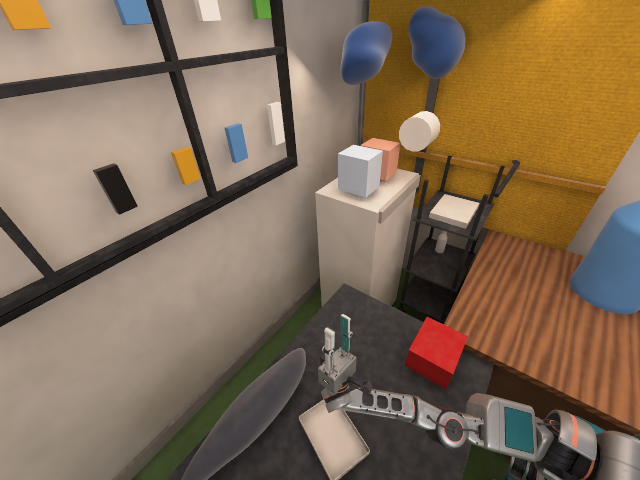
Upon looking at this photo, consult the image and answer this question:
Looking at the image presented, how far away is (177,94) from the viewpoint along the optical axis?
3.795ft

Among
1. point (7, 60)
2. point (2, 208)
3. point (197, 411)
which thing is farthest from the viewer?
point (197, 411)

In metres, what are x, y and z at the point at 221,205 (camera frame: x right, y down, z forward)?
(-0.506, -0.177, 1.478)

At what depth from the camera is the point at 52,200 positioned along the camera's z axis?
1.016 m

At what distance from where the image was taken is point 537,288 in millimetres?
1706

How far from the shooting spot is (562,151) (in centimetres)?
168.9

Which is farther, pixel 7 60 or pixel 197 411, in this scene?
pixel 197 411

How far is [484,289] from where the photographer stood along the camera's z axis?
5.633ft

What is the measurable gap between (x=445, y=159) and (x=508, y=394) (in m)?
1.505

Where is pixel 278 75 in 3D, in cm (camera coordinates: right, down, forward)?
(-22.4, -89.0, 155.5)

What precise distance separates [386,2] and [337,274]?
181.7 cm

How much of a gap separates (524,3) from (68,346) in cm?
270.9

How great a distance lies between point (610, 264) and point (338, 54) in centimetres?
201.1

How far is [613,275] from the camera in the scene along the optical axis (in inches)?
57.76

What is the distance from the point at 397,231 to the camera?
203.4cm

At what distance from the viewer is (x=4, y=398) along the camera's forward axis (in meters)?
1.102

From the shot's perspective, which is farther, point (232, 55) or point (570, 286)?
point (570, 286)

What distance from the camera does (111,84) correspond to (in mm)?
1038

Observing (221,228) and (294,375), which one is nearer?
(294,375)

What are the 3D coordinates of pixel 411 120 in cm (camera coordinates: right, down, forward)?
(53.3, -69.7, 167.6)

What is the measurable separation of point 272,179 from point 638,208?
183.9 centimetres

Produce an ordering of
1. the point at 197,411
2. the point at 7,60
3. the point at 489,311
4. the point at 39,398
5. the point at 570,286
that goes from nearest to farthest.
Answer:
the point at 7,60
the point at 39,398
the point at 489,311
the point at 570,286
the point at 197,411

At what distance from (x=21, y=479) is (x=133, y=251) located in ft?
3.697
